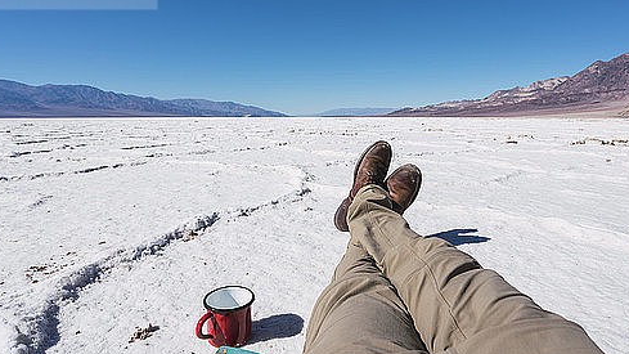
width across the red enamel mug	7.6 cm
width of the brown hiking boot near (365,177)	9.5 cm
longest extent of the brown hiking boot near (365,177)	27.8 cm
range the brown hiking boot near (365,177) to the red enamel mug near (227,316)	62.4 cm
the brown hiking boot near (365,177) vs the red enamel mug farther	the brown hiking boot
